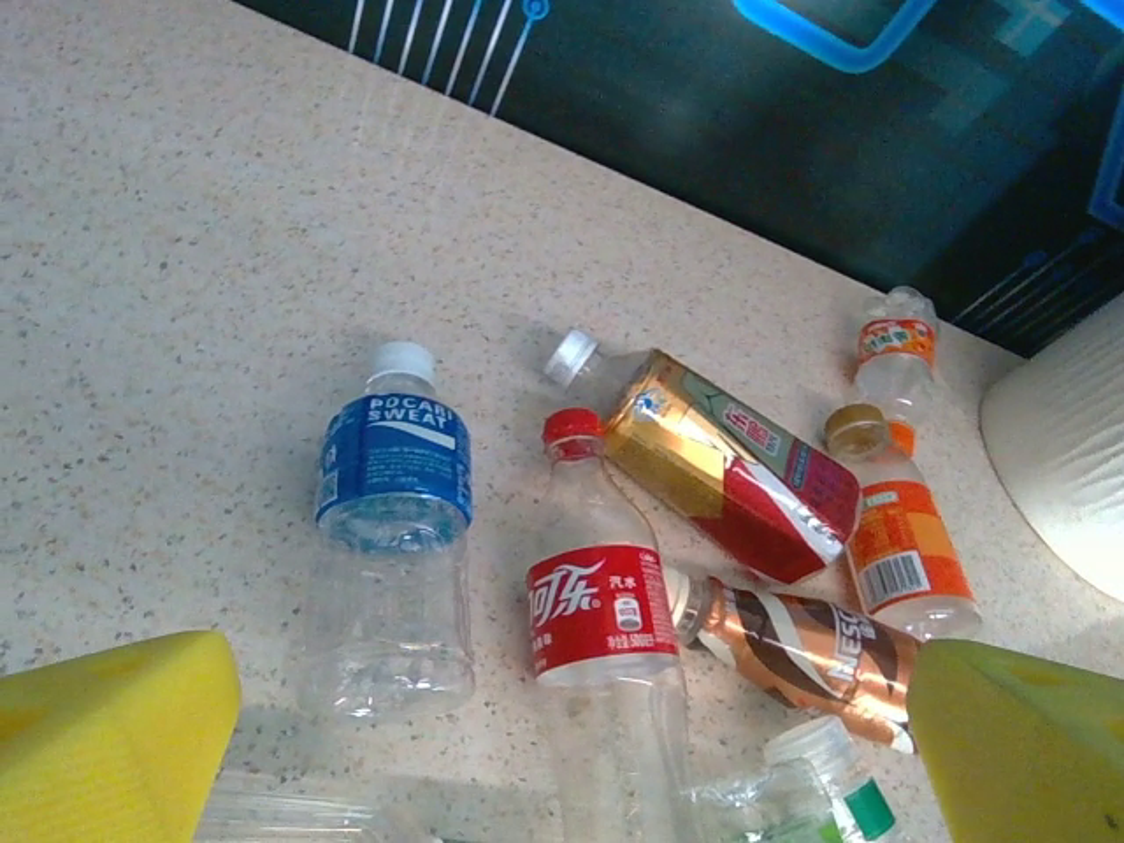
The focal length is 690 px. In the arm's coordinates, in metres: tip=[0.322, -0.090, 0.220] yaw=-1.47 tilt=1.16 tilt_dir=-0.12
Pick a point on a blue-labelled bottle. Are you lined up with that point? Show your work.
Blue-labelled bottle: pixel (389, 654)
Going straight down, the gripper lands at: (316, 821)
Gap right in the picture ~ 0.003 m
Gap up in the picture ~ 0.043 m
Picture right, in the arm's axes = (cos(yaw), sin(yaw)) = (cos(-1.47), sin(-1.47)) = (0.101, -0.995)
Picture up, in the arm's axes = (-sin(yaw), cos(yaw)) = (0.995, 0.101)
Move = gap right * picture right + gap up * picture up = 0.003 * (0.101, -0.995) + 0.043 * (0.995, 0.101) = (0.043, 0.001) m
Target = tip + move = (0.322, -0.090) + (0.043, 0.001) = (0.365, -0.089) m
Length of the move = sqrt(0.043**2 + 0.001**2) = 0.043 m
Lined up (within 0.02 m)? 0.043 >= 0.02, so no
